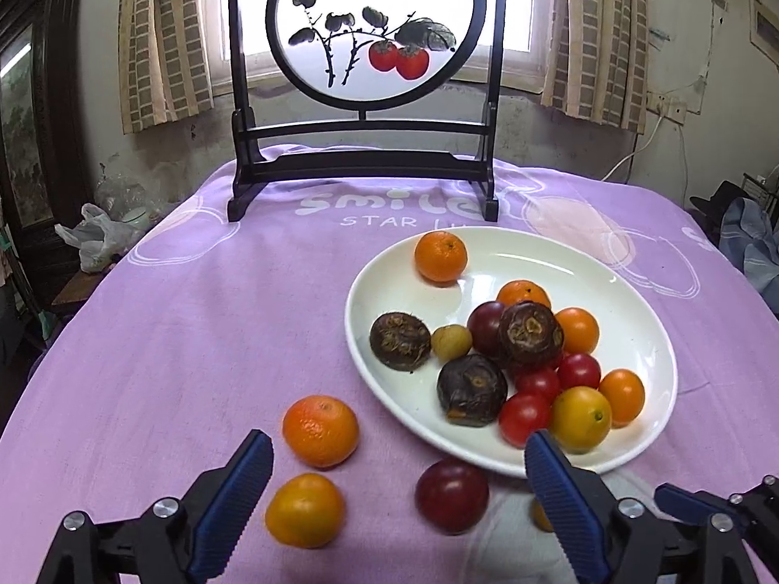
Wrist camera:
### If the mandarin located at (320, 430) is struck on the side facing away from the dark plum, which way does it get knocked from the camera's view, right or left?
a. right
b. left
a

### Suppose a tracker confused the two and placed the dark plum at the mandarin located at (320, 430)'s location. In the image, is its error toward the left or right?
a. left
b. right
a

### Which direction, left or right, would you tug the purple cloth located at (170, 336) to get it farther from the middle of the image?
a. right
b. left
b

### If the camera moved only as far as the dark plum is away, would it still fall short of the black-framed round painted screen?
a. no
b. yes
b

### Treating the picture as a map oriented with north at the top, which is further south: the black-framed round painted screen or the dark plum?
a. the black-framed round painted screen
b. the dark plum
b

